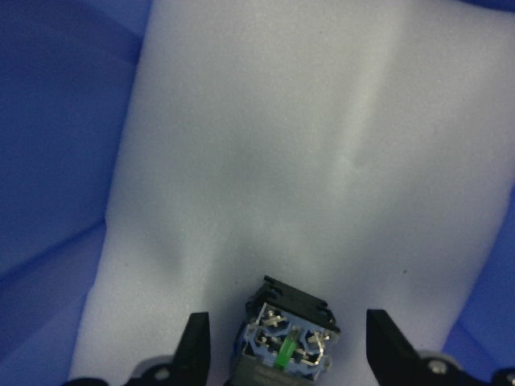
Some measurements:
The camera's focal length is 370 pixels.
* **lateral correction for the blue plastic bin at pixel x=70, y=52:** Left
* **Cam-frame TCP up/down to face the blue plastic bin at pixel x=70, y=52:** Up
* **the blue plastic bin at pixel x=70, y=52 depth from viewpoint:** 0.115 metres
